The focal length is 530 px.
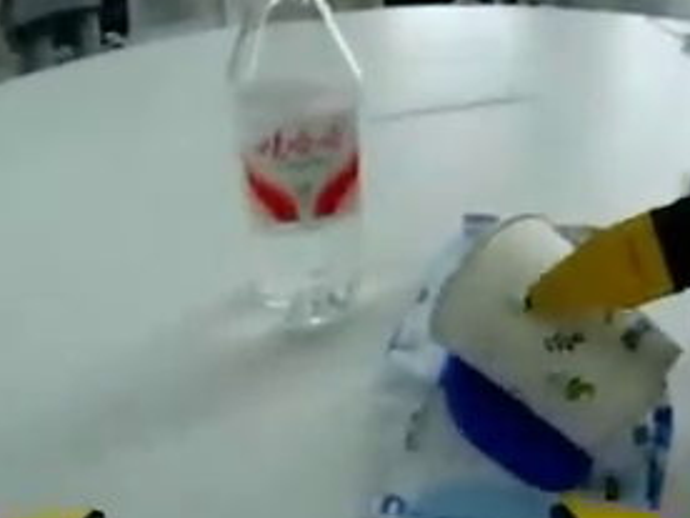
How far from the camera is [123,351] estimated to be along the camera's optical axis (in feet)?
0.82

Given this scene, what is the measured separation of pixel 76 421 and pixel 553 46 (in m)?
0.88

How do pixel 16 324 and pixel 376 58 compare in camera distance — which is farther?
pixel 376 58

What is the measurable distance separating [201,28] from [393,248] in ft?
6.80

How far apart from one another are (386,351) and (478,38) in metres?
0.73

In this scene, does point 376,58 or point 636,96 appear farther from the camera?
point 376,58

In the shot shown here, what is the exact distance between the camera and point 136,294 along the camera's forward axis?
28.7 cm

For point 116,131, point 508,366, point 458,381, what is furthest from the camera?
point 116,131

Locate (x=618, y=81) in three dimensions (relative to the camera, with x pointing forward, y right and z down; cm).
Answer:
(65.6, 39.2, -25.6)

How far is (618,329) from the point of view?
17.6 cm

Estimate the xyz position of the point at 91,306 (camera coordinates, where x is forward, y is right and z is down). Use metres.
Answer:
(0.278, -0.145, 0.026)

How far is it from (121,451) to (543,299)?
0.590ft

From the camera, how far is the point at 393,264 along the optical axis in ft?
1.00

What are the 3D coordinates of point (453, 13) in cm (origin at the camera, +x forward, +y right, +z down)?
(101.3, 23.2, -51.2)

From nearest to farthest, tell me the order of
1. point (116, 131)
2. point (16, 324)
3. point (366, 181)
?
point (16, 324) → point (366, 181) → point (116, 131)

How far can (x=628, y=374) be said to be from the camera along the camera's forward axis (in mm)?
170

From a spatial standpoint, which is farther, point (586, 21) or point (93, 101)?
point (586, 21)

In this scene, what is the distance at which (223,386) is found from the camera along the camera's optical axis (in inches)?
9.10

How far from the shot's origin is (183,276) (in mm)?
300

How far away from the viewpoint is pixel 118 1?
185.6 cm

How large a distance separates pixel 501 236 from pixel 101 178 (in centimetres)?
35.0

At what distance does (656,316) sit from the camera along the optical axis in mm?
263

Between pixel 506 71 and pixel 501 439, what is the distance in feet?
1.89
